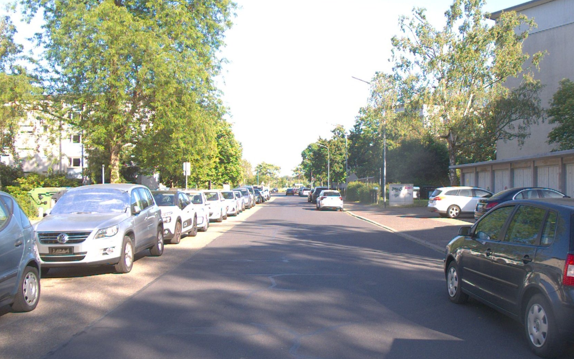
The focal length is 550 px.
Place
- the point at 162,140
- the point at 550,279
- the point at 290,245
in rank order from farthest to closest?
the point at 162,140
the point at 290,245
the point at 550,279

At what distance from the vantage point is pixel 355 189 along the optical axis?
57.8 meters

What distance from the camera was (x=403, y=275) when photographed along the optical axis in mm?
9891

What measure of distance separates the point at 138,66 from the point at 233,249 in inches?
1026

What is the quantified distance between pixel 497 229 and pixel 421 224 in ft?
57.5

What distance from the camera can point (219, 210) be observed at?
2675 cm

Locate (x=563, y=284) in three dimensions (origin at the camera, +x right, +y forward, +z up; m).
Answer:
(2.51, 4.92, -0.90)

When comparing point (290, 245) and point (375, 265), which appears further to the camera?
point (290, 245)

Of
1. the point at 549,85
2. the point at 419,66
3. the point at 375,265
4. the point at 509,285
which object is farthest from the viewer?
the point at 549,85

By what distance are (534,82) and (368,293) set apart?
119 ft

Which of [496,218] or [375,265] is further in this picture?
[375,265]

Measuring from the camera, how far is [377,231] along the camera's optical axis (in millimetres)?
19606

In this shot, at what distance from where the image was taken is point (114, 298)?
788cm

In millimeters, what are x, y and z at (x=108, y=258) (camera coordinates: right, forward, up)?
(-3140, 9874, -1316)

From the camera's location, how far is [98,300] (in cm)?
801

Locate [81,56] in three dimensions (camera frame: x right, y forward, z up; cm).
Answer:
(-1266, 3491, 725)

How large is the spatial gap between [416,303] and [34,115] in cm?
3702

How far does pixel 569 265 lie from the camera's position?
4.87 meters

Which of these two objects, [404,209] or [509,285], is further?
[404,209]

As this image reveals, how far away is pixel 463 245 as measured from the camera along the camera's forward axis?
7.36 metres

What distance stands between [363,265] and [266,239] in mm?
6210

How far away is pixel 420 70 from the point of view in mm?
42459

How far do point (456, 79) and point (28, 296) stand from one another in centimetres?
3816
